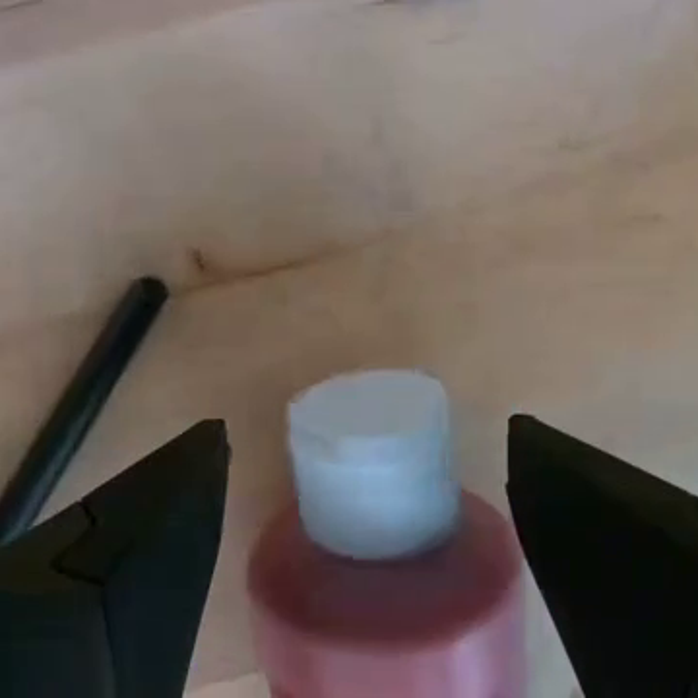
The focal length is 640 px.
1. How wide do my fingers need to spread to hold the white cap (metres)? Reply in plain English.
The physical width of the white cap comes out to 0.026 m.
2. how far away is the white cap from the camera in this shot
(in metres) Reply in plain English.
Seen from the camera, the white cap lies at a depth of 0.103 m.
